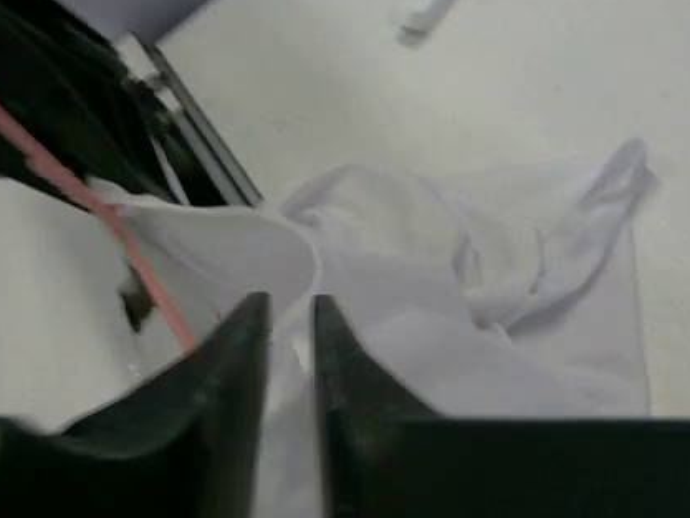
which is deeper the surface at (x=594, y=353) or the surface at (x=136, y=37)
Format: JSON
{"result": "surface at (x=136, y=37)"}
I want to know how far the surface at (x=594, y=353) is from the surface at (x=93, y=53). Give it in centimetres. Format: JSON
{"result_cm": 32.8}
the depth at the surface at (x=666, y=172) (centimetres)? Format: JSON
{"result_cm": 44.3}
Along the viewing direction, how far away is the surface at (x=93, y=53) (centimetres)? Format: JSON
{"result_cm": 25.4}
Depth of the surface at (x=348, y=131) from the viewer (centimetres)? Format: JSON
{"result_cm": 57.6}
Please verify whether the lens is less than 55 centimeters from the surface at (x=106, y=164). Format: JSON
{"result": true}
